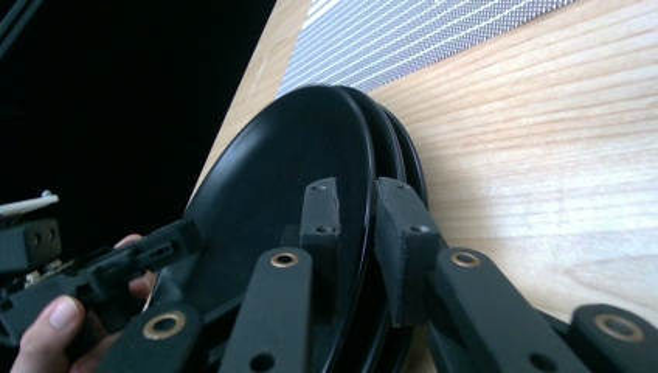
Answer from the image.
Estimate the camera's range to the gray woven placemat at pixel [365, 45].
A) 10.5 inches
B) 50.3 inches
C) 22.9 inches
A
